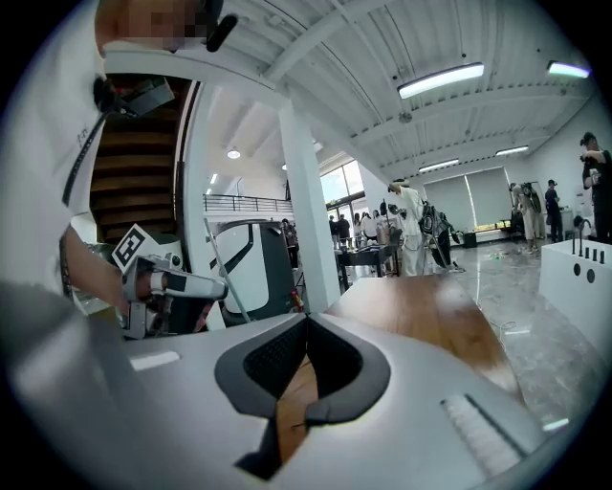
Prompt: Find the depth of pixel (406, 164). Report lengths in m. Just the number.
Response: 3.28

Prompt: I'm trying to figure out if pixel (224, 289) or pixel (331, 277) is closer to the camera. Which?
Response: pixel (224, 289)

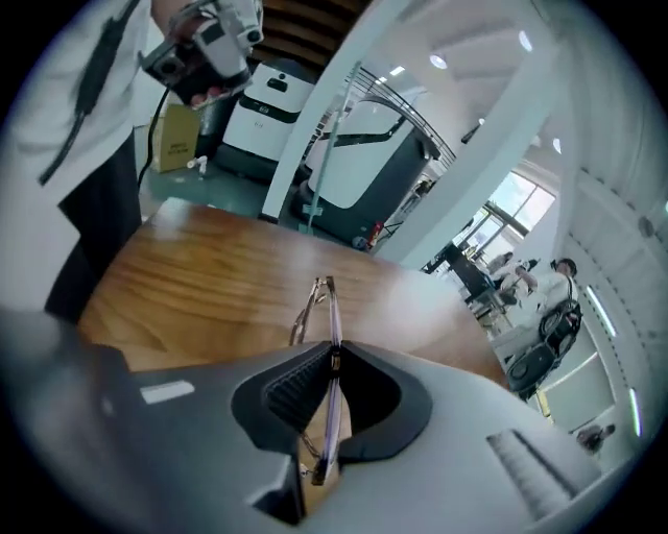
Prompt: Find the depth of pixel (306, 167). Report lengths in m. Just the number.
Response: 1.56

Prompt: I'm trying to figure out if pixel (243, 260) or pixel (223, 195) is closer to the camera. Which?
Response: pixel (243, 260)

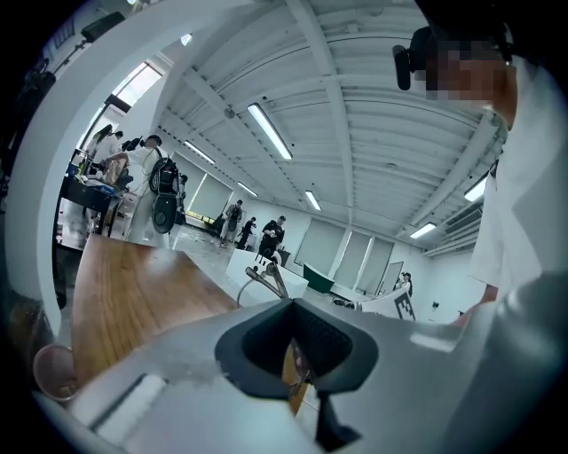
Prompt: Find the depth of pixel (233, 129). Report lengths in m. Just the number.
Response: 2.42

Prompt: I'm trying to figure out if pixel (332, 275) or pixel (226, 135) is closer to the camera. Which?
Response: pixel (226, 135)

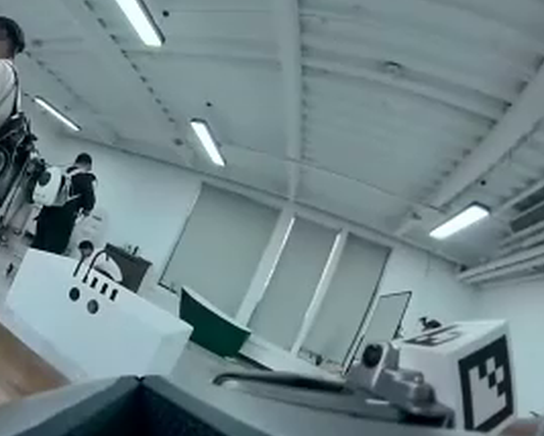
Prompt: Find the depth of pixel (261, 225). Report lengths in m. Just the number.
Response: 4.54

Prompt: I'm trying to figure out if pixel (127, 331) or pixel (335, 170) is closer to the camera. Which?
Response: pixel (127, 331)

